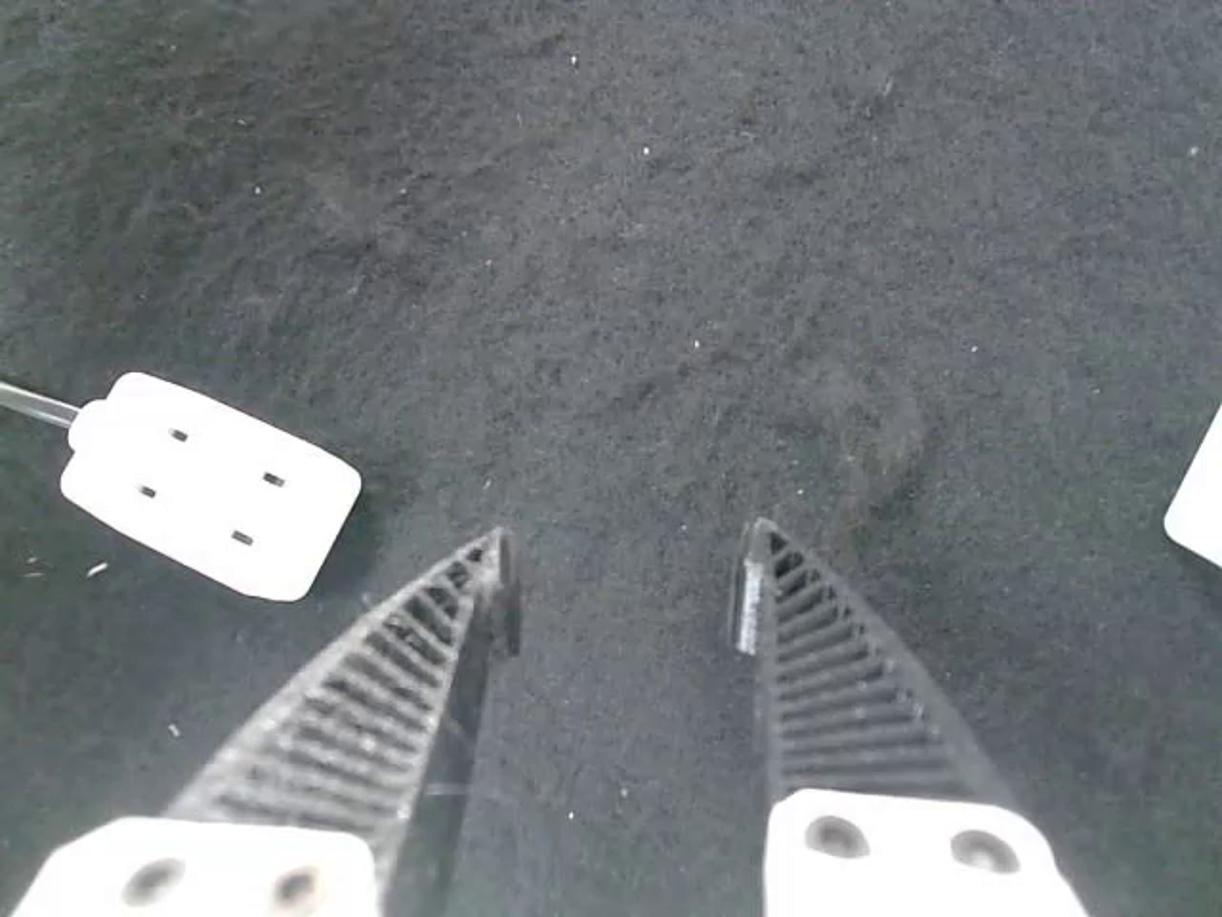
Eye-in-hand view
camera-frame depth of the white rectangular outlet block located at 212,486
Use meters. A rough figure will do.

about 0.16 meters

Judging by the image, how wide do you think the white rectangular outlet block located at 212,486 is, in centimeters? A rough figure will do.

about 3 centimeters

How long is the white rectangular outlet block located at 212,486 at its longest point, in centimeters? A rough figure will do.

about 5 centimeters

